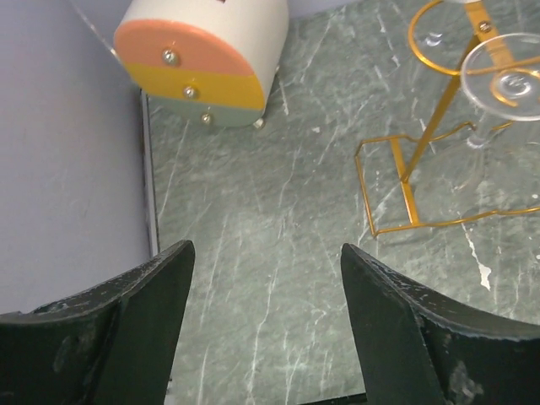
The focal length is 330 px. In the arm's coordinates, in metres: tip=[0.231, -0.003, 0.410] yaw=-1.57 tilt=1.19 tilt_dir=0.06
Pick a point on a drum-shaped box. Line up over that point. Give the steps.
Drum-shaped box: at (202, 51)
Spot straight below the gripper: (312, 294)
Gap right in the picture ≈ -0.121 m
Gap up in the picture ≈ 0.295 m
Picture right, in the arm's axes = (cos(yaw), sin(yaw)) = (cos(-1.57), sin(-1.57)) = (0.001, -1.000)
Picture up, in the arm's axes = (-sin(yaw), cos(yaw)) = (1.000, 0.001)
Move = gap right × picture right + gap up × picture up = -0.121 × (0.001, -1.000) + 0.295 × (1.000, 0.001) = (0.295, 0.121) m
Goal = tip + move = (0.231, -0.003) + (0.295, 0.121) = (0.526, 0.118) m
Length of the move = √(0.295² + 0.121²) = 0.319 m
Lined up before moving (within 0.02 m)? 0.319 ≥ 0.02, so no
